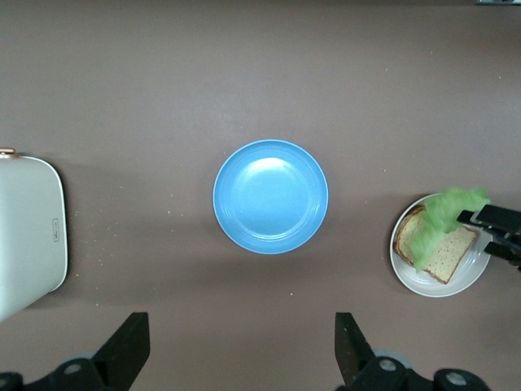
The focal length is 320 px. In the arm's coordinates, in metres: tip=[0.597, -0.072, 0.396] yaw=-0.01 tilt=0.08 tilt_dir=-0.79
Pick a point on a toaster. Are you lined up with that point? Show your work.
Toaster: at (33, 234)
Where the gripper would land: (244, 202)
Error right in the image ≈ -0.304 m
Error up in the image ≈ -0.024 m
Image right, in the arm's axes = (cos(yaw), sin(yaw)) = (cos(-0.01), sin(-0.01)) = (1.000, -0.010)
Image up, in the arm's axes = (-sin(yaw), cos(yaw)) = (0.010, 1.000)
Move = error right × image right + error up × image up = -0.304 × (1.000, -0.010) + (-0.024) × (0.010, 1.000) = (-0.304, -0.021) m
Goal = tip + move = (0.597, -0.072) + (-0.304, -0.021) = (0.293, -0.093) m
Length of the move = √((-0.304)² + (-0.021)²) = 0.305 m
Lined up (within 0.02 m)? 0.305 ≥ 0.02, so no
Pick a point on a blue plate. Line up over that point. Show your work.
Blue plate: at (270, 189)
Where the gripper would land: (244, 202)
Error right in the image ≈ 0.047 m
Error up in the image ≈ 0.021 m
Image right, in the arm's axes = (cos(yaw), sin(yaw)) = (cos(-0.01), sin(-0.01)) = (1.000, -0.010)
Image up, in the arm's axes = (-sin(yaw), cos(yaw)) = (0.010, 1.000)
Move = error right × image right + error up × image up = 0.047 × (1.000, -0.010) + 0.021 × (0.010, 1.000) = (0.047, 0.021) m
Goal = tip + move = (0.597, -0.072) + (0.047, 0.021) = (0.644, -0.051) m
Length of the move = √(0.047² + 0.021²) = 0.051 m
Lined up before the move (within 0.02 m)? 0.051 ≥ 0.02, so no
